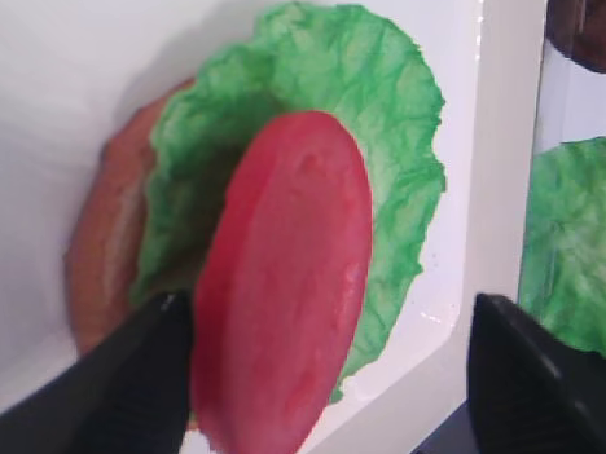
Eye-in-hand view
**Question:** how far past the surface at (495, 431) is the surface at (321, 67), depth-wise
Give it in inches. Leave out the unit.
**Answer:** 2.2

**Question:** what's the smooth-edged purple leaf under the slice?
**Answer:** It's green with ruffled edges, not purple and smooth.

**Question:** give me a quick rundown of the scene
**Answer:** A red, slice-shaped item sits on a ruffled green leaf, with a rounded brown piece partly visible underneath, all on a white surface. More green leaf and a dark brown round thing are at the right edge. Two blurry dark gripper tips come in from the bottom.

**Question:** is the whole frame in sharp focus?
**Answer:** No, the image is soft overall and the dark shapes along the bottom edge are especially blurry.

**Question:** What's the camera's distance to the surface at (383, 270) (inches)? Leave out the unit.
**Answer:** 8.2

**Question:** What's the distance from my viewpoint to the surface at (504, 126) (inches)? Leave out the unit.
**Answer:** 10.6

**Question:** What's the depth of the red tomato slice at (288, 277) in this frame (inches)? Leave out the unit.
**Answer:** 5.3

